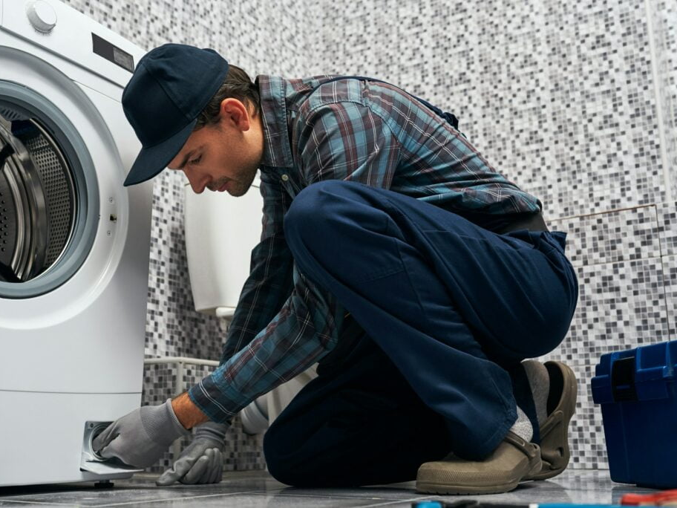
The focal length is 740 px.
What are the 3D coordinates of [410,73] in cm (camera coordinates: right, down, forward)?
(25, -64, 262)

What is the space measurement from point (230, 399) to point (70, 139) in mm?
594

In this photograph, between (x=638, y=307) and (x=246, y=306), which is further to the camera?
(x=638, y=307)

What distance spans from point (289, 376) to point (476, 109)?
148 centimetres

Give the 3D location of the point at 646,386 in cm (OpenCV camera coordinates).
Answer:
(50, 22, 122)

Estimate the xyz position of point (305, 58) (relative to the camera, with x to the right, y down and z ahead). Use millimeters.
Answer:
(-126, -744, 2826)

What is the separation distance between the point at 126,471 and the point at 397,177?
748 mm

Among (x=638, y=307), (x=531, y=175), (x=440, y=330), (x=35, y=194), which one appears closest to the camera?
(x=440, y=330)

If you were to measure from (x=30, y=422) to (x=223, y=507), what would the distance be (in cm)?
47

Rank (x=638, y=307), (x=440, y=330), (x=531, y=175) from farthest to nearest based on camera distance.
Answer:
(x=531, y=175), (x=638, y=307), (x=440, y=330)

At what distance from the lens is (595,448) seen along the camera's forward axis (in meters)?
1.86

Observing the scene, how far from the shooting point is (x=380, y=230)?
1.15 m

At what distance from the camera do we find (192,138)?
134 centimetres

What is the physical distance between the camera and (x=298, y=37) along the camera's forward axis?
9.19 feet

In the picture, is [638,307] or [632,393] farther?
[638,307]

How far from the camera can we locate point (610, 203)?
217cm

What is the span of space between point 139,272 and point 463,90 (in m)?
1.41

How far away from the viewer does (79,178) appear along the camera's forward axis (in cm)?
143

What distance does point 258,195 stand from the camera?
6.71 ft

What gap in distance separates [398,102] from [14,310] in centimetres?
75

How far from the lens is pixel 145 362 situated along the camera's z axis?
5.86 ft

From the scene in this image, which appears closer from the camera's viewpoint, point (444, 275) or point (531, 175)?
point (444, 275)

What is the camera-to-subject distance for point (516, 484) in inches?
45.1
